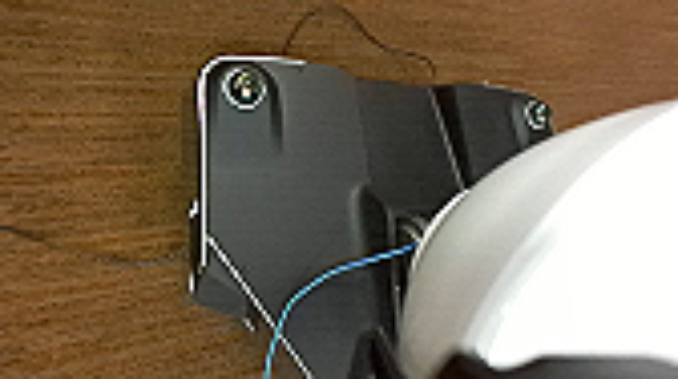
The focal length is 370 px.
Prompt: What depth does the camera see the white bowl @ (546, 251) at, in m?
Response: 0.124 m

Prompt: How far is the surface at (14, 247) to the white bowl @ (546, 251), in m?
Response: 0.781 m

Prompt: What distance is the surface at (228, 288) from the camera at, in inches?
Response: 17.9 in

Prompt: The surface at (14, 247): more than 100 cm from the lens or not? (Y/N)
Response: N

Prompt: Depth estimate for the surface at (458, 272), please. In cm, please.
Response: 15.6 cm

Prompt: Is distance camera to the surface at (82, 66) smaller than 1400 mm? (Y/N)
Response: Y

